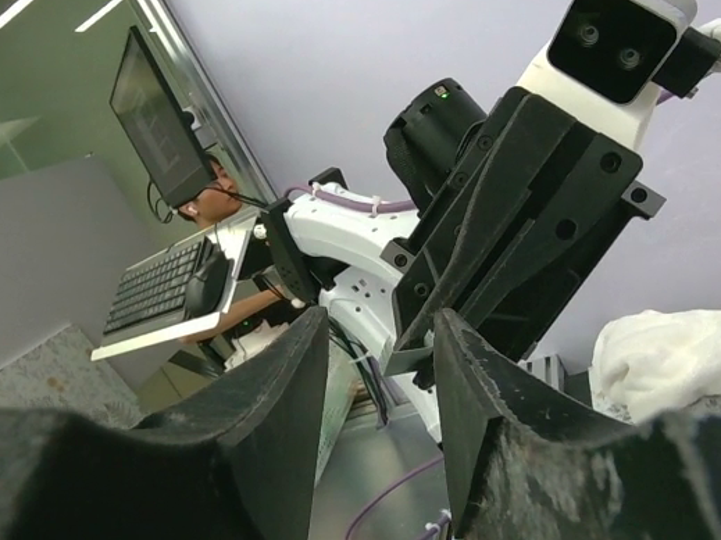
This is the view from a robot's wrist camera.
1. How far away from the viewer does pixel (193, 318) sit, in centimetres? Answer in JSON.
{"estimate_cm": 77.6}
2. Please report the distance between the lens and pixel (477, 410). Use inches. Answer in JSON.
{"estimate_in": 3.2}
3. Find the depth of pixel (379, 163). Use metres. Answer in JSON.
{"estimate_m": 0.776}
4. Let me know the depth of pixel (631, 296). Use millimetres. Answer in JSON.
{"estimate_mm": 751}
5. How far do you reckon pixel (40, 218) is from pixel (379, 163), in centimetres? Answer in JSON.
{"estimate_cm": 183.2}
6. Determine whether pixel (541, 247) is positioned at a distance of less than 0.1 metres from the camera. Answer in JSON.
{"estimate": false}
